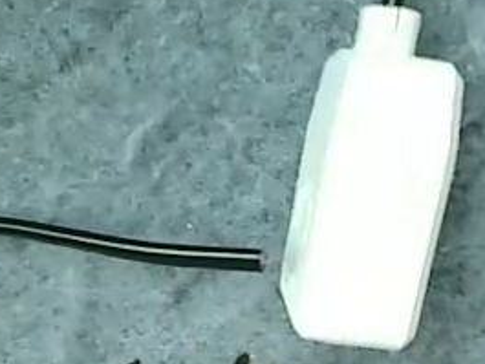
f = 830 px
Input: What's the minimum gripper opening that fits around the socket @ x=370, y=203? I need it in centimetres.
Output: About 2.5 centimetres
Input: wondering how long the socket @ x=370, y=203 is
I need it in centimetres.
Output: About 5.5 centimetres
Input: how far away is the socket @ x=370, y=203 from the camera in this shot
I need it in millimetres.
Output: About 134 millimetres
